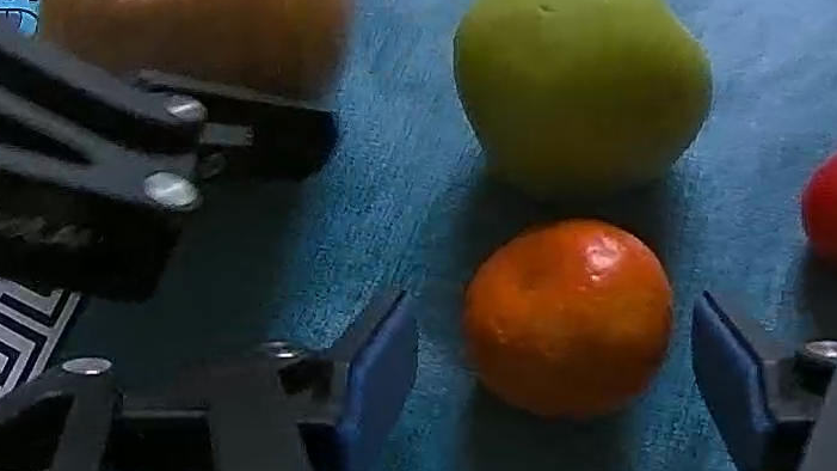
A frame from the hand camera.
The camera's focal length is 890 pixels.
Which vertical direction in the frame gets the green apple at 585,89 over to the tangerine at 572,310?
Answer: Down
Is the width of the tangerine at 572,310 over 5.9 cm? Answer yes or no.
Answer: No
